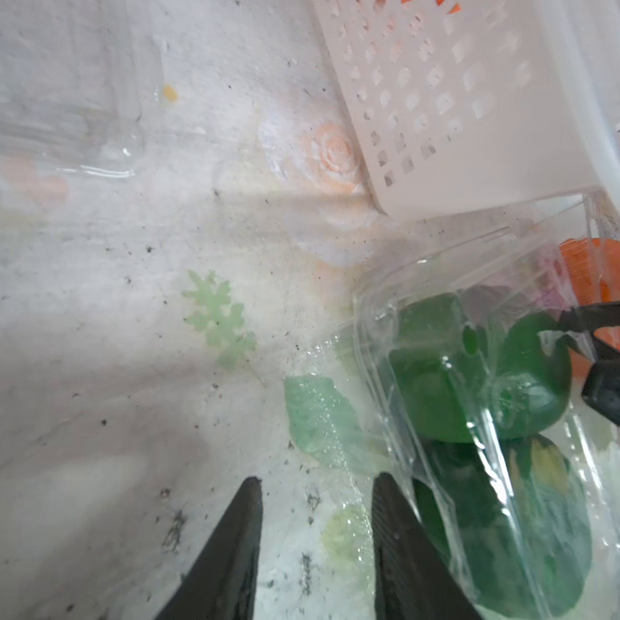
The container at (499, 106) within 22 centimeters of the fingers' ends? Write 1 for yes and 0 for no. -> 1
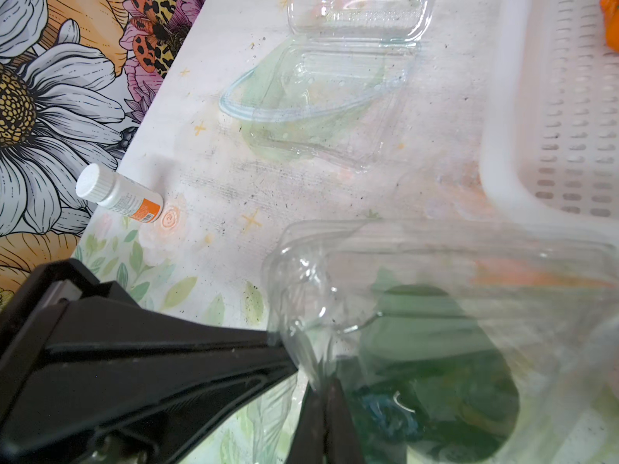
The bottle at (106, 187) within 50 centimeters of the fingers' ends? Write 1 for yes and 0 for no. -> 1
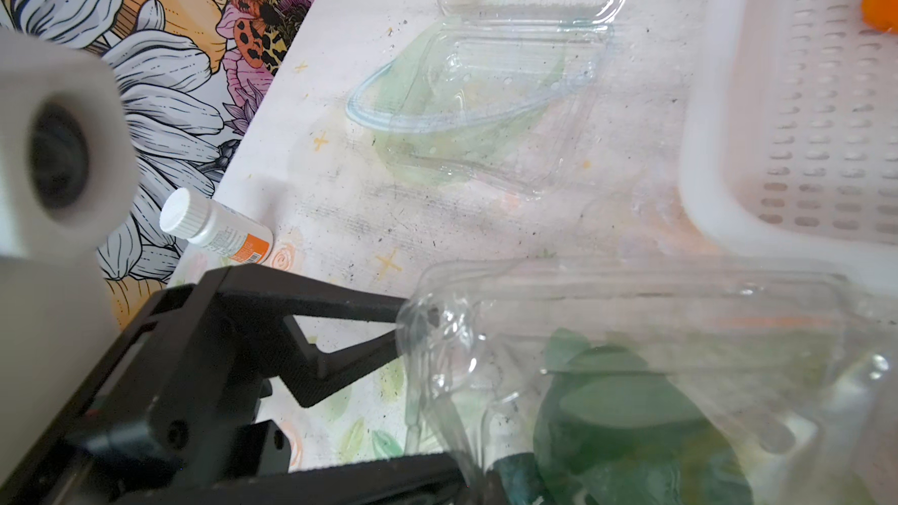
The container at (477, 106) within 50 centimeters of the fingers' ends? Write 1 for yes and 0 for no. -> 1
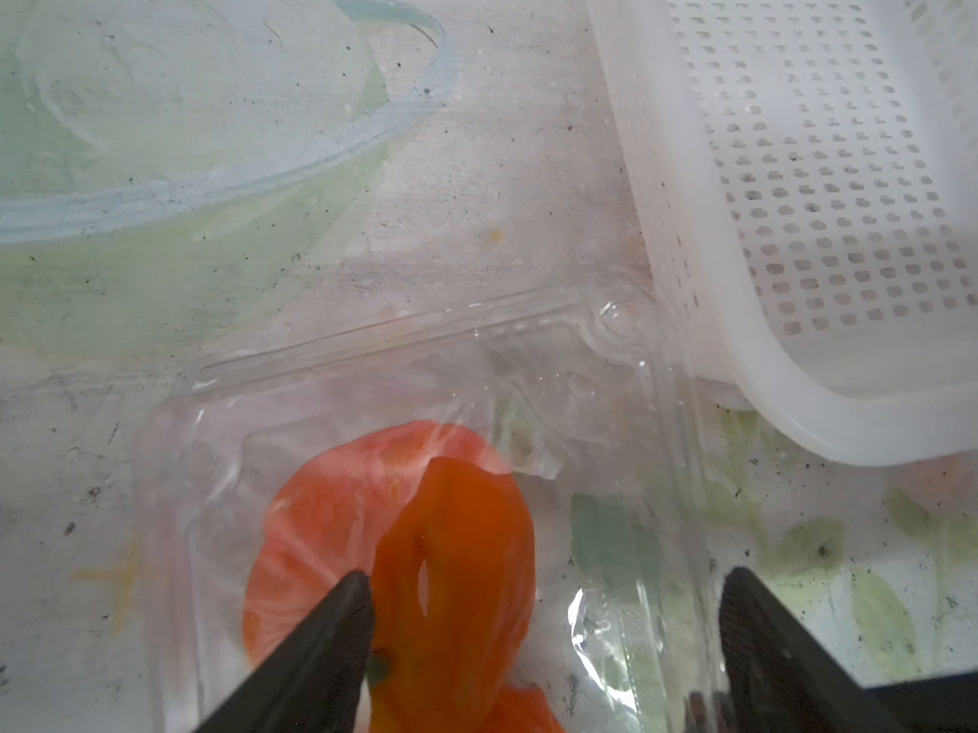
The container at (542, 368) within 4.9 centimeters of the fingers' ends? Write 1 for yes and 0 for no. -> 0
